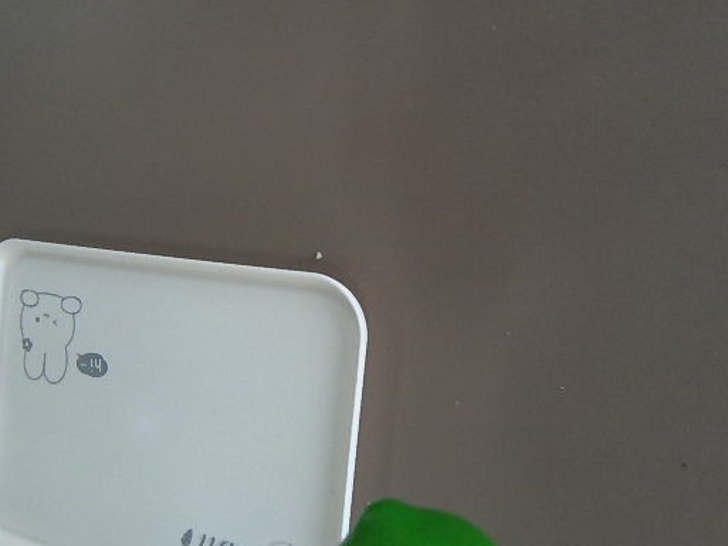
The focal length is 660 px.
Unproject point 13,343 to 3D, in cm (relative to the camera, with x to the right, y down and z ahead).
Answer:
(-25.5, 5.2, 47.8)

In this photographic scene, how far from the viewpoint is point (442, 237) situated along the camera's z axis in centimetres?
34.8

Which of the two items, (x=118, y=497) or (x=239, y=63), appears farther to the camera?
(x=118, y=497)

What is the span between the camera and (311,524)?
14.78 inches

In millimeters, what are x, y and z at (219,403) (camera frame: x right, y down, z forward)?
(-88, 80, 403)

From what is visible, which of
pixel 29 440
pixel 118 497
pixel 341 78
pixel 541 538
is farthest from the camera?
pixel 29 440

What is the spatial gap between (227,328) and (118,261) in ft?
0.320

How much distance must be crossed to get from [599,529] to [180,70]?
35.8 cm

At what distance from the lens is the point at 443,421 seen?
0.347m

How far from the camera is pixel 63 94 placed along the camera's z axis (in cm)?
46.4

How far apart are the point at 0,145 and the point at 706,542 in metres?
0.515

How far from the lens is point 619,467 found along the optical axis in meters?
0.312

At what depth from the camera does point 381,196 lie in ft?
1.190

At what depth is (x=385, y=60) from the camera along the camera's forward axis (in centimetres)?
36.2

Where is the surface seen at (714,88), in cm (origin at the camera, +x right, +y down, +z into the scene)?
(15.9, -8.4, 29.6)

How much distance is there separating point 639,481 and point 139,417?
29.9 cm

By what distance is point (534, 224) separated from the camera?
0.329 metres

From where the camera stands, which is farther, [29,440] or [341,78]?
[29,440]

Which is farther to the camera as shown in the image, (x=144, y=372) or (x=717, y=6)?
(x=144, y=372)

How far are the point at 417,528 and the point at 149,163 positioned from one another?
338mm

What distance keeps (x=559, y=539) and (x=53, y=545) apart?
34.5 cm

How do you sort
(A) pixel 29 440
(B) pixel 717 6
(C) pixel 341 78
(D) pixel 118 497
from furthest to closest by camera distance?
(A) pixel 29 440
(D) pixel 118 497
(C) pixel 341 78
(B) pixel 717 6

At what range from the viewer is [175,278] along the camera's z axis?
0.418m
